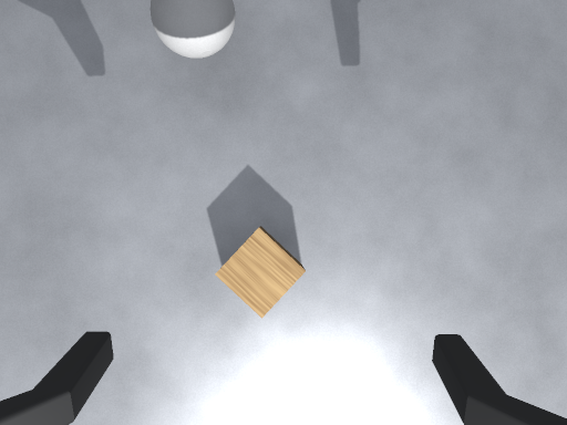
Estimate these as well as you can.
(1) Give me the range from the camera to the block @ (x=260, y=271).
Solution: about 21.5 centimetres
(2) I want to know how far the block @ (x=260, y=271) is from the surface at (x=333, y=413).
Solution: about 9.7 centimetres
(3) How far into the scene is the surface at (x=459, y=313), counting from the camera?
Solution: about 24.9 centimetres
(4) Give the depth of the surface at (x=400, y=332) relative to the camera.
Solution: about 24.8 centimetres
